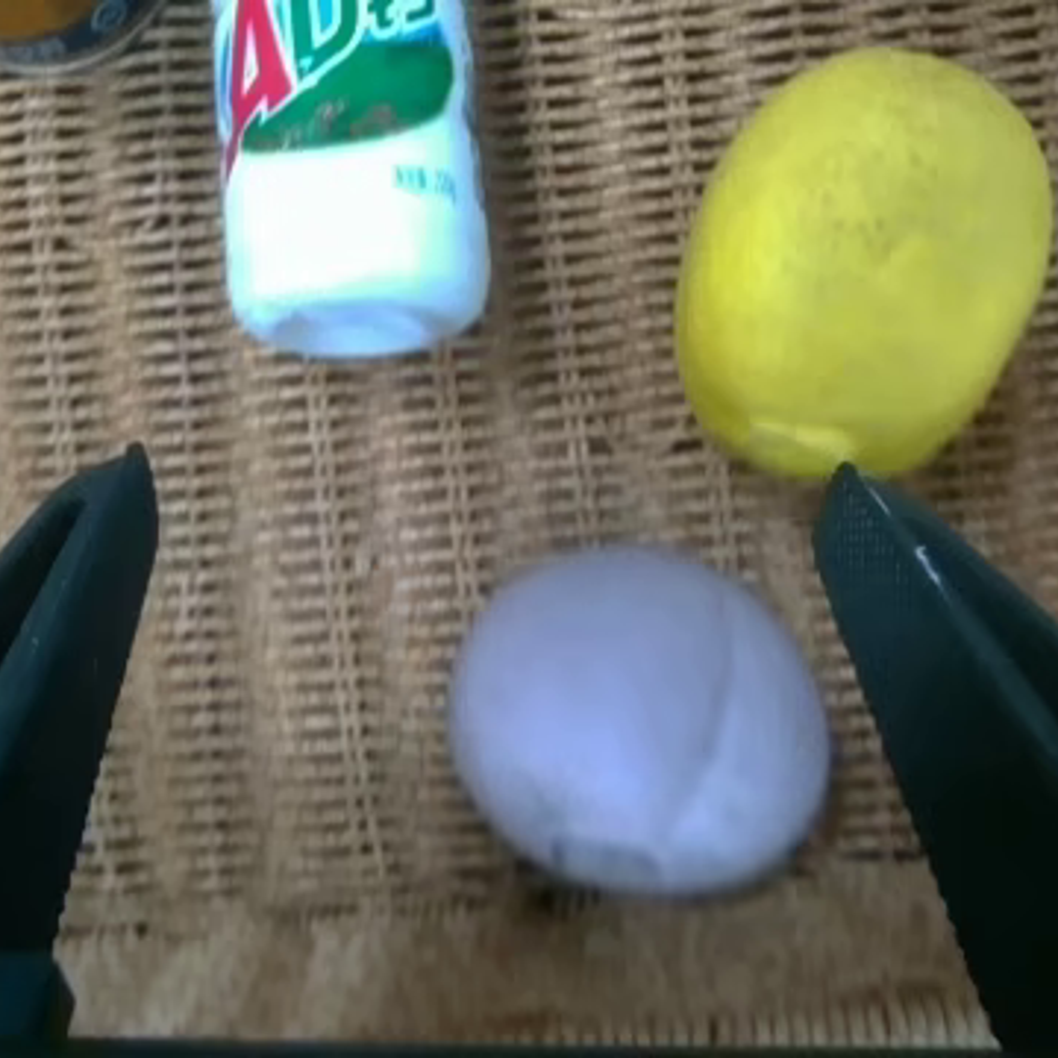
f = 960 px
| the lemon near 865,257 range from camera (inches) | 6 |
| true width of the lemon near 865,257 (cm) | 6 |
